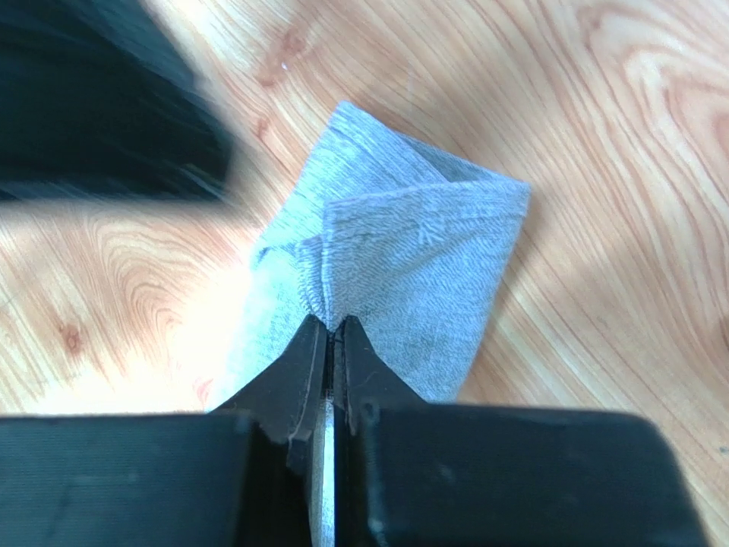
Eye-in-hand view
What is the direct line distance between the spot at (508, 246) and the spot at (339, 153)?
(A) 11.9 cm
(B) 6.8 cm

B

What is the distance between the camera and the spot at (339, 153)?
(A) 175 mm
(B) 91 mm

A

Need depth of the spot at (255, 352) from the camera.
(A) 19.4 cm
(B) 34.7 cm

A

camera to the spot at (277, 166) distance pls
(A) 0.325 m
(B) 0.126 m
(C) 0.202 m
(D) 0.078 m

C

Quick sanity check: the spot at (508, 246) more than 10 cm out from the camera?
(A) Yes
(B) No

A

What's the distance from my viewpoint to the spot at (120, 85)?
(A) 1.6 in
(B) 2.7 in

B

